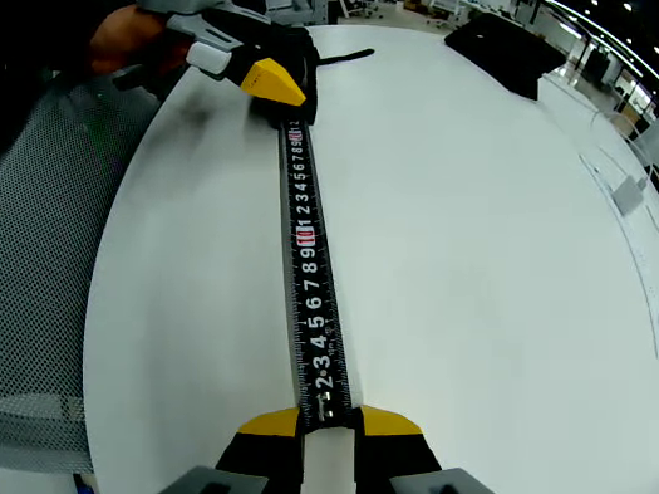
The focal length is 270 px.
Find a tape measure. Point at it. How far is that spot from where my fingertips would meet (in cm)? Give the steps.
Where the fingertips would meet: at (337, 398), depth ≈ 12.5 cm
Tape measure: at (315, 328), depth ≈ 12.2 cm
Forward = object depth - fingertip depth = 12.2 - 12.5 = -0.3 cm
Right of the fingertips ≈ -1.1 cm
Down from the fingertips ≈ -3.8 cm
Total distance = √(forward² + right² + down²) = √((-0.3)² + (-1.1)² + (-3.8)²) = 4.0 cm
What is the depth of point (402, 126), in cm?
20.6
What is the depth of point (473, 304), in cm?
14.6
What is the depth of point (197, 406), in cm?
12.7
